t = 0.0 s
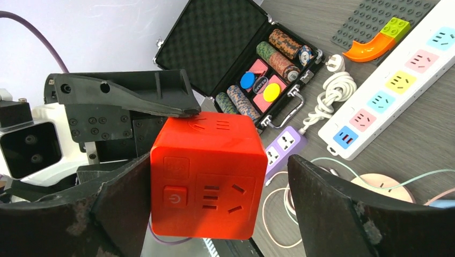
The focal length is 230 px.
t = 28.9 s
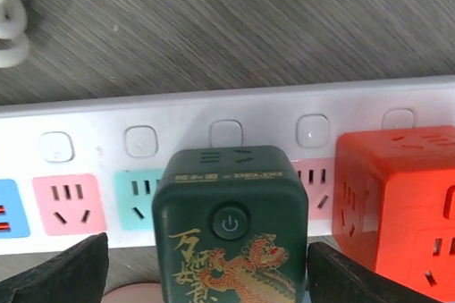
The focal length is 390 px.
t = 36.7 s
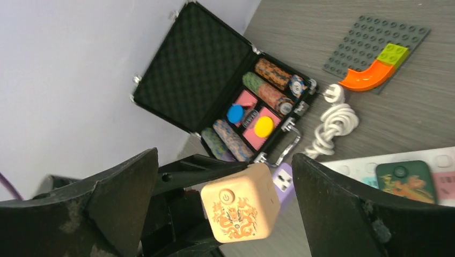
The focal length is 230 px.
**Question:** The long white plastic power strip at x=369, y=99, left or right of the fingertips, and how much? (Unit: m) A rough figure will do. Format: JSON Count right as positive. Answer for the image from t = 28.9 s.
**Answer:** {"right_m": 0.08}

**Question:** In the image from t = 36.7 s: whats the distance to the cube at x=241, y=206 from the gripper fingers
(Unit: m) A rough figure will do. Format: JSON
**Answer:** {"answer_m": 0.07}

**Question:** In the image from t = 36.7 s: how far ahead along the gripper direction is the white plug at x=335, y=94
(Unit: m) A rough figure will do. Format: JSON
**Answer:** {"answer_m": 0.23}

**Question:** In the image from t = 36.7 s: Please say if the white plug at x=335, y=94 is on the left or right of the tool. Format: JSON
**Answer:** {"answer": "right"}

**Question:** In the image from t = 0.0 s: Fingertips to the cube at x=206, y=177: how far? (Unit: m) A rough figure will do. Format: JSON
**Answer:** {"answer_m": 0.03}

